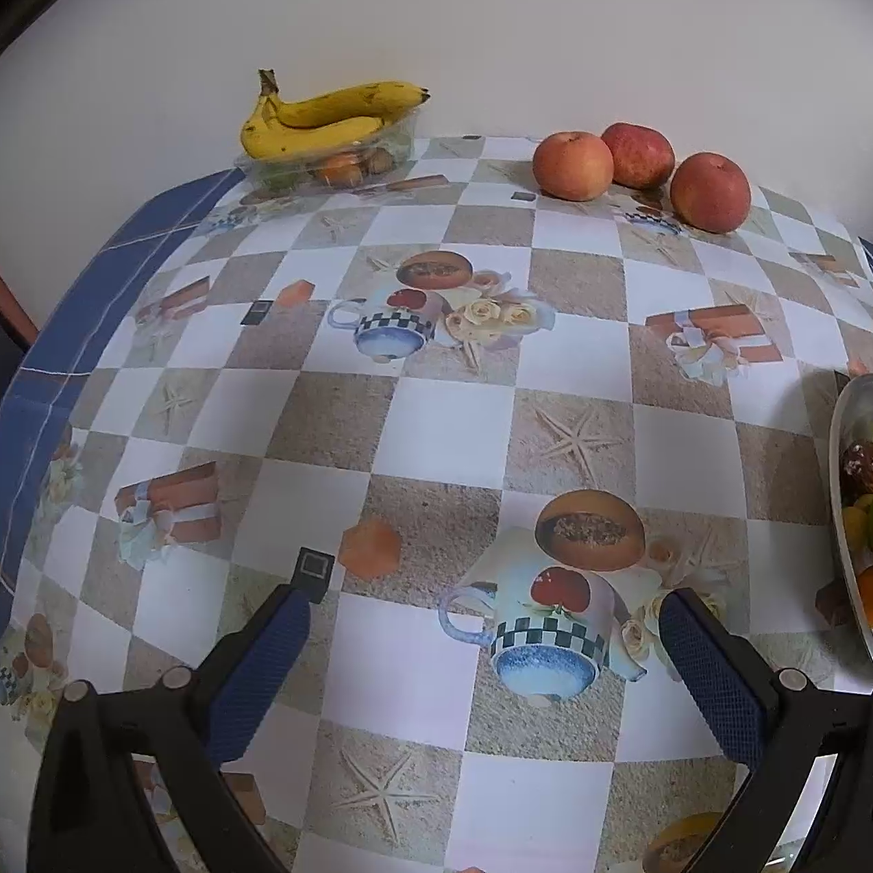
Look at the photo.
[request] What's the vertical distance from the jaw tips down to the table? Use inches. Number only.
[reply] 2.2
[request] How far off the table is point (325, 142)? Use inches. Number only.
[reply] 2.2
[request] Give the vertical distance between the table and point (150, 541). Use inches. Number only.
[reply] 0.0
